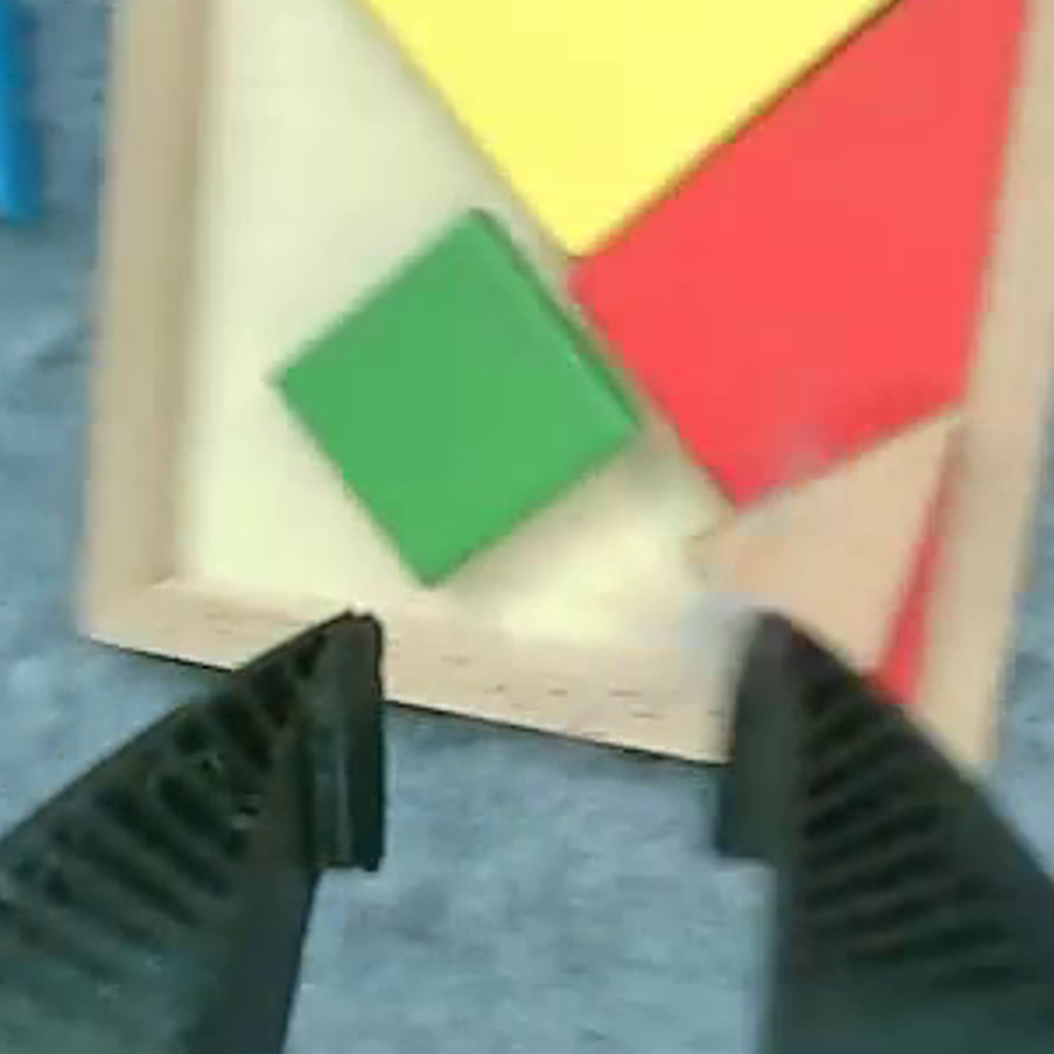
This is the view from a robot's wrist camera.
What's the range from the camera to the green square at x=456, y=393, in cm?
19.7 centimetres, roughly.

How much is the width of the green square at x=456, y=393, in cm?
It measures about 3.7 centimetres.

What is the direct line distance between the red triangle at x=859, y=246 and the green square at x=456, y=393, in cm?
I get 5.2 centimetres.

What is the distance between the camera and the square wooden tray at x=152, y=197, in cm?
It's roughly 20.8 centimetres from the lens.

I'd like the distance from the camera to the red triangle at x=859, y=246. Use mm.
It's 183 millimetres away.

